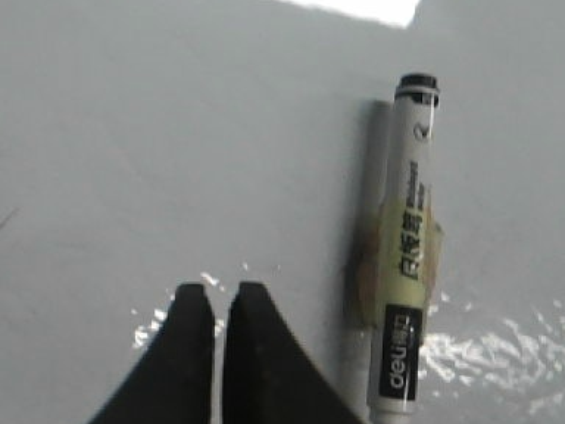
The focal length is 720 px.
Query: Judging by the photo, are the gripper fingertips left of the marker at pixel column 399, row 255 or right of it?
a) left
b) right
Result: a
Query: Is 0.2 m forward too far, in the sense that the gripper's fingertips would go past the marker at pixel column 399, row 255?
a) Yes
b) No
Result: a
